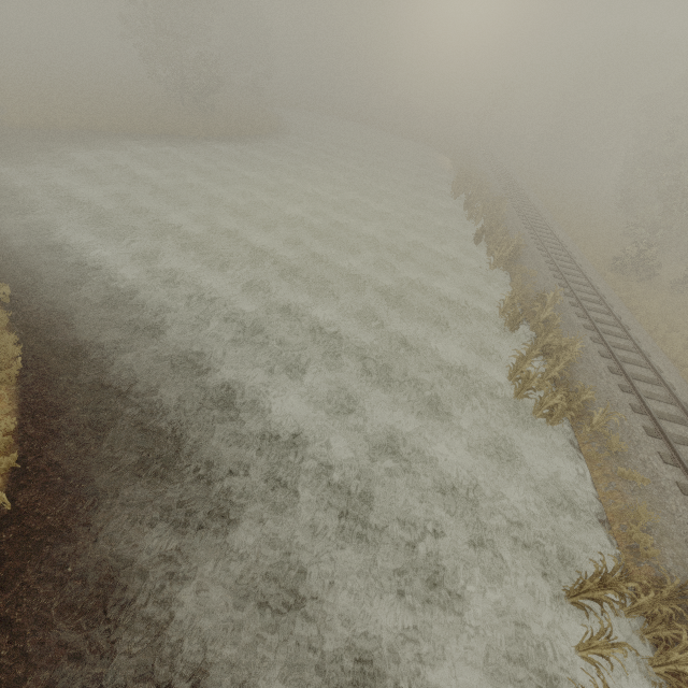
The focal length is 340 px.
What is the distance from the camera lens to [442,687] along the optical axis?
20.8 feet

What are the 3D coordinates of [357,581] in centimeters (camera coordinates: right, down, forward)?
(29, 507, 736)

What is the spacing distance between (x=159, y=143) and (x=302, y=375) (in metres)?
27.5

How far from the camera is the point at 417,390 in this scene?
12.0 meters

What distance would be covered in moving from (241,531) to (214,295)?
942 centimetres

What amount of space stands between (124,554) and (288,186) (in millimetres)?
25227

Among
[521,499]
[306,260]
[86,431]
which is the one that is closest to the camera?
[86,431]

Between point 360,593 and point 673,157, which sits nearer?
point 360,593

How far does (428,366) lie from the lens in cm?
1316

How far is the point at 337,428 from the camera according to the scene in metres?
10.2

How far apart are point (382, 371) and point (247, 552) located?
706 cm

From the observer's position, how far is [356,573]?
7.46m

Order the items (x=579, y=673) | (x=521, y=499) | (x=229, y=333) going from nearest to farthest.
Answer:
(x=579, y=673)
(x=521, y=499)
(x=229, y=333)

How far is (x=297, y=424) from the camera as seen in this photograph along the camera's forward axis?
10055mm

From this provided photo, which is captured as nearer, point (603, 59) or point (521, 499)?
point (521, 499)

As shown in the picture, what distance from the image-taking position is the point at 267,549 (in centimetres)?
747

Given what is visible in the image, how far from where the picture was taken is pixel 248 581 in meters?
6.98

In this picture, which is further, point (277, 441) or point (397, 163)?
point (397, 163)

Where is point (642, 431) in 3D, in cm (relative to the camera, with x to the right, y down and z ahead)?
(964, 283, 1112)

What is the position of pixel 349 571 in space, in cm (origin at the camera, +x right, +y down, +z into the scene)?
(13, 493, 746)
